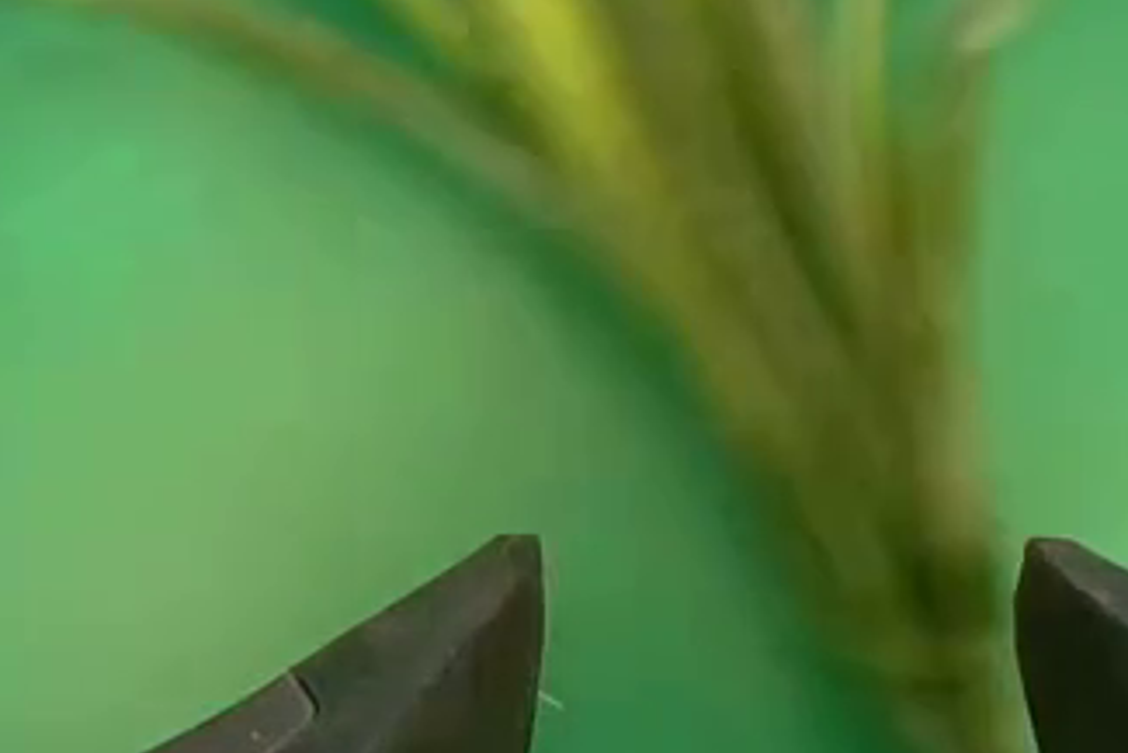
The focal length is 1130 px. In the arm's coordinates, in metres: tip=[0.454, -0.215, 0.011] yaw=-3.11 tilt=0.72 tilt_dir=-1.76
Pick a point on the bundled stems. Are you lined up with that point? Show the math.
Bundled stems: at (862, 508)
Where the gripper would land if lowered straight down: (719, 608)
Gap right in the picture ≈ 0.014 m
Gap up in the picture ≈ 0.010 m
Picture right, in the arm's axes = (cos(yaw), sin(yaw)) = (cos(-3.11), sin(-3.11)) = (-1.000, -0.032)
Picture up, in the arm's axes = (-sin(yaw), cos(yaw)) = (0.032, -1.000)
Move = gap right × picture right + gap up × picture up = 0.014 × (-1.000, -0.032) + 0.010 × (0.032, -1.000) = (-0.014, -0.010) m
Target = tip + move = (0.454, -0.215) + (-0.014, -0.010) = (0.440, -0.225) m
Distance to move = √((-0.014)² + (-0.010)²) = 0.017 m
Lined up (within 0.02 m)? 0.017 < 0.02, so yes
